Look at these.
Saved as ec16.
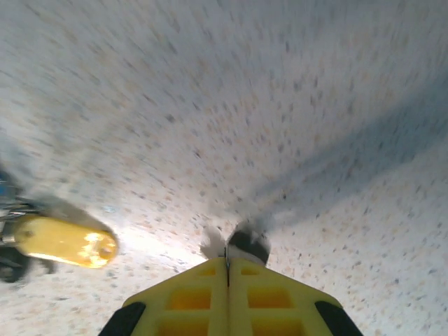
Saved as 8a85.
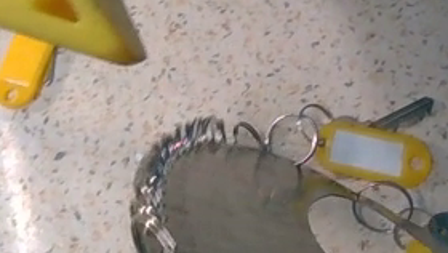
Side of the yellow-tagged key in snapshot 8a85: right.
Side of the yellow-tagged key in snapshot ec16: left.
